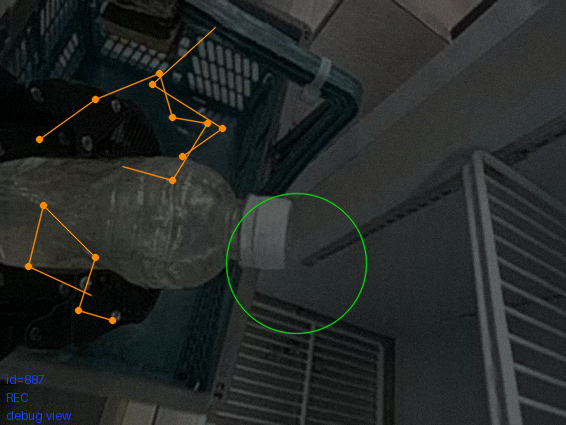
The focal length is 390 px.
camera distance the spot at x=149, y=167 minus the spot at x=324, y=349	-548 millimetres
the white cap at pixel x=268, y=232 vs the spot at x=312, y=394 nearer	the white cap at pixel x=268, y=232
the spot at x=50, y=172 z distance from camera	142 millimetres
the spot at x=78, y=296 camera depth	129 millimetres
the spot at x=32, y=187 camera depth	142 millimetres
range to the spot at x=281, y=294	645 millimetres
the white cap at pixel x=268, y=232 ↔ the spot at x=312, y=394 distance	602 millimetres
